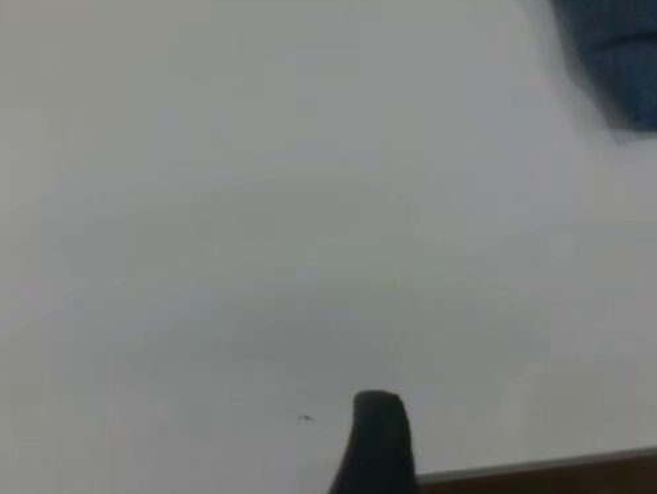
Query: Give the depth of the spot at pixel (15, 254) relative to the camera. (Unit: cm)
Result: 44.4
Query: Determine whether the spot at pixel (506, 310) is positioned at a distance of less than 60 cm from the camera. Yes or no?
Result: Yes
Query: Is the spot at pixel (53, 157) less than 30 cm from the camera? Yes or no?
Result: No
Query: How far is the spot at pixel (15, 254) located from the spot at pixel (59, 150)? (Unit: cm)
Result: 7.1
